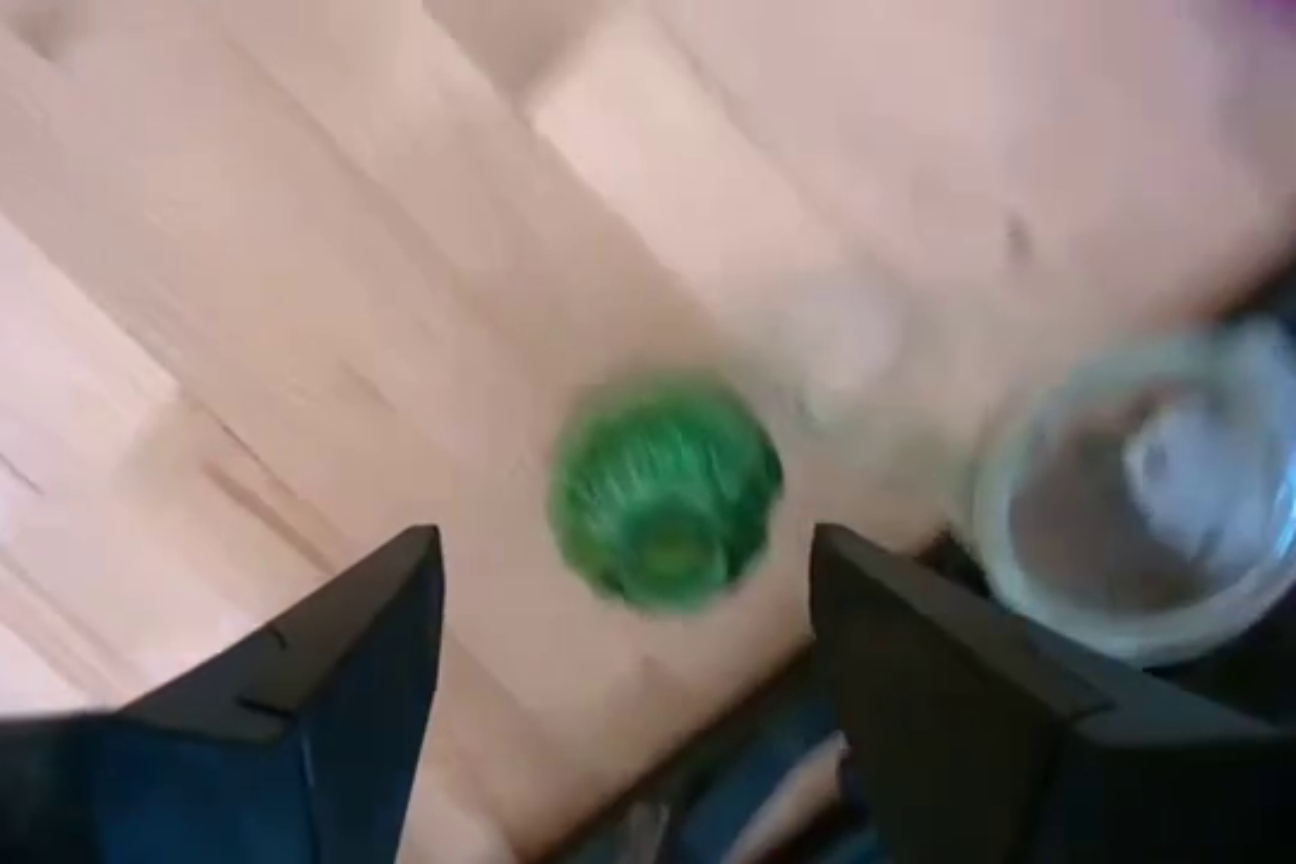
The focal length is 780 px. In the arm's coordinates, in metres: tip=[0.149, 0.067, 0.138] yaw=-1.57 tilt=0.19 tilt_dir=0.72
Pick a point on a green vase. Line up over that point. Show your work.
Green vase: pixel (670, 478)
Spot straight below the gripper: (652, 425)
Error right in the picture ≈ 0.005 m
Error up in the picture ≈ -0.012 m
Picture right, in the arm's axes = (cos(yaw), sin(yaw)) = (cos(-1.57), sin(-1.57)) = (0.001, -1.000)
Picture up, in the arm's axes = (-sin(yaw), cos(yaw)) = (1.000, 0.001)
Move = error right × picture right + error up × picture up = 0.005 × (0.001, -1.000) + (-0.012) × (1.000, 0.001) = (-0.012, -0.005) m
Target = tip + move = (0.149, 0.067) + (-0.012, -0.005) = (0.137, 0.062) m
Length of the move = √((-0.012)² + (-0.005)²) = 0.013 m
Already lined up (within 0.02 m)? 0.013 < 0.02, so yes
